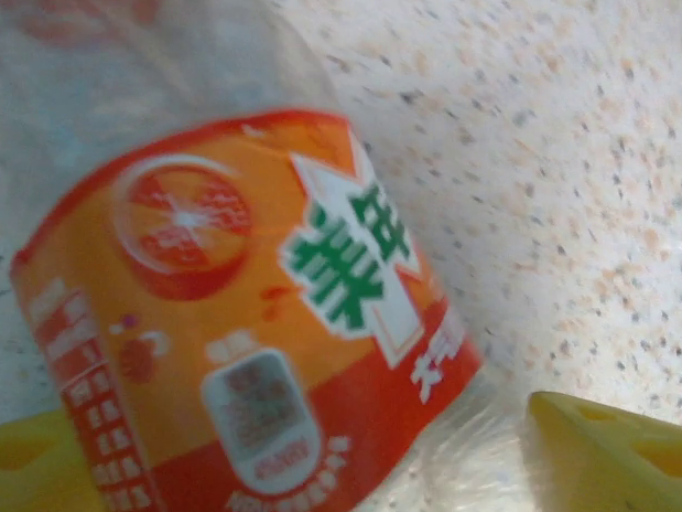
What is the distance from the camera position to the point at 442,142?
10.6 centimetres

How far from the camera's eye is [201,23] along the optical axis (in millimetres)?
92

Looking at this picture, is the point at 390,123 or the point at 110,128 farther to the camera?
the point at 390,123

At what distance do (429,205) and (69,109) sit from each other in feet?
0.262

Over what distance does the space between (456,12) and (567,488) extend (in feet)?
0.355

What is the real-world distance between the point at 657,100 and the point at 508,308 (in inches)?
2.76

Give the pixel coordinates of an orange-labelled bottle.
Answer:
(261, 321)

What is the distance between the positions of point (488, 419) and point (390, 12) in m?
0.103

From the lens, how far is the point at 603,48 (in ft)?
0.370

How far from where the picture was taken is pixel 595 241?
0.110m

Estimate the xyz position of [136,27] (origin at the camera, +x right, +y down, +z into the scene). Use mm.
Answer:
(-43, -48, 88)

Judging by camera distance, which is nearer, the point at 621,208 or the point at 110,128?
the point at 110,128

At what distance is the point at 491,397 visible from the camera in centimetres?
10.5

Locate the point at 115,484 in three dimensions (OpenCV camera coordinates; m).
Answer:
(-0.032, 0.033, 0.061)

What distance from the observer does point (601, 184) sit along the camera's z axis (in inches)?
4.38

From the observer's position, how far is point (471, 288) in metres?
0.105

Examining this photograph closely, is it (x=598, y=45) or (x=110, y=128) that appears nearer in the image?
(x=110, y=128)

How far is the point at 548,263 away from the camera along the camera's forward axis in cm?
10.8
